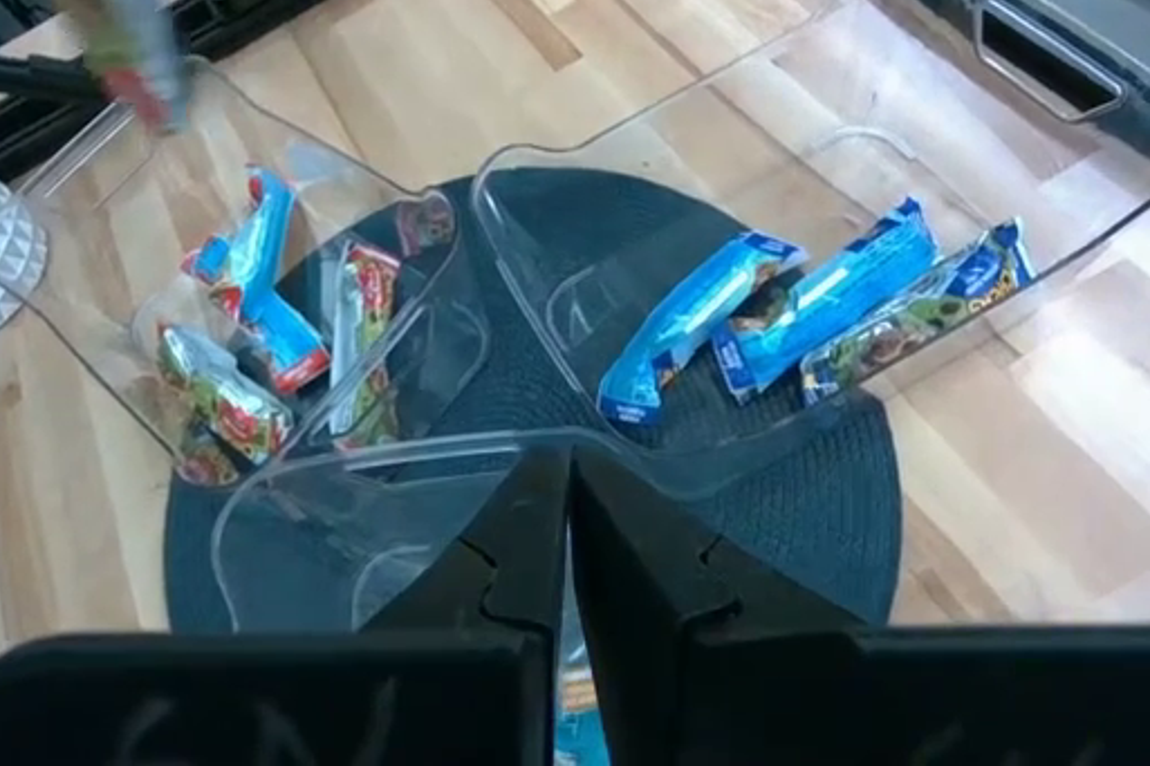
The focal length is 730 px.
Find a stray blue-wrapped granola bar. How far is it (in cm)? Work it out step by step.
Pixel: (985, 272)
Edges: (901, 293), (930, 338)
Apparent span = sqrt((930 - 901)^2 + (338 - 293)^2) = 54 px
True span: about 2.6 cm
Depth = focal length * true span / apparent span = 730 * 2.6 / 54 = 35.1 cm
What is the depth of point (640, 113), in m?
0.463
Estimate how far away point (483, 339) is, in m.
0.412
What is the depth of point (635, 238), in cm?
42.0
